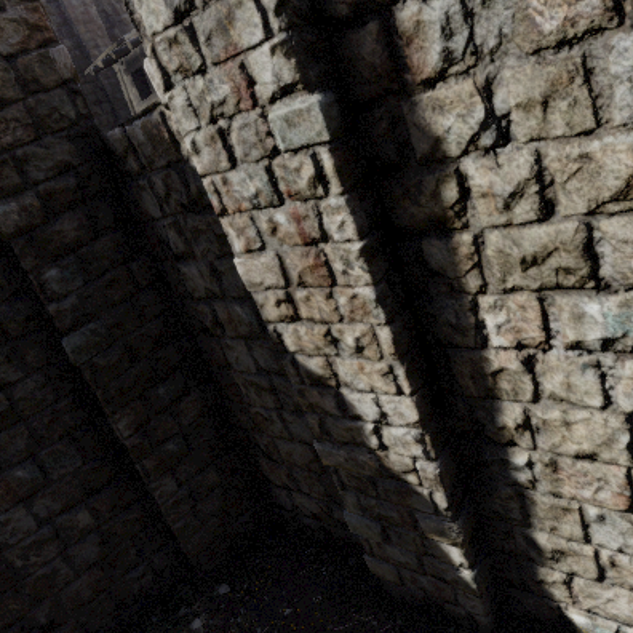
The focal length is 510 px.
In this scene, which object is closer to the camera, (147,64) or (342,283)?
(342,283)

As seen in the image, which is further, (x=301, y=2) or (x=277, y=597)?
(x=277, y=597)

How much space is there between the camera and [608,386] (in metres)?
3.51

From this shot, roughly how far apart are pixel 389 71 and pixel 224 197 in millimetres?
1532

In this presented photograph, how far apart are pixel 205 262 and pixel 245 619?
435 centimetres

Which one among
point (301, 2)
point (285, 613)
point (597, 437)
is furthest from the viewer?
point (285, 613)

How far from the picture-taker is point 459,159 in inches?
130

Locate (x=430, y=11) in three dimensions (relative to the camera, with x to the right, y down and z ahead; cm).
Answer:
(64, -171, 298)

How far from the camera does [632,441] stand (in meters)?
3.61

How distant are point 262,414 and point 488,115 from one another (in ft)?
13.7

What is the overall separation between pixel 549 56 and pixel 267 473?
18.5 ft

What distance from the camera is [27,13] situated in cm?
483

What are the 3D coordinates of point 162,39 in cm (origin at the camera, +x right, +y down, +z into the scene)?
(-108, -193, 361)

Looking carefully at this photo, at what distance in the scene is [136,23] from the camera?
12.0 ft

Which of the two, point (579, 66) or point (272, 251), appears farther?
point (272, 251)

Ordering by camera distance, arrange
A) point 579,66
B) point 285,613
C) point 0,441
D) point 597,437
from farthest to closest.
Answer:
point 285,613 → point 0,441 → point 597,437 → point 579,66

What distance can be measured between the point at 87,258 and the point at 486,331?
4082 millimetres

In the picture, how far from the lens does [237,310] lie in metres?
5.36

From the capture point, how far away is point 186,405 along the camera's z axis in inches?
248

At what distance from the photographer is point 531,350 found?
145 inches

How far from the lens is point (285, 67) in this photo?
126 inches

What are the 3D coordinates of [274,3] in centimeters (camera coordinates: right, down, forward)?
(-25, -181, 304)

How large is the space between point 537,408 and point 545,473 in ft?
2.20
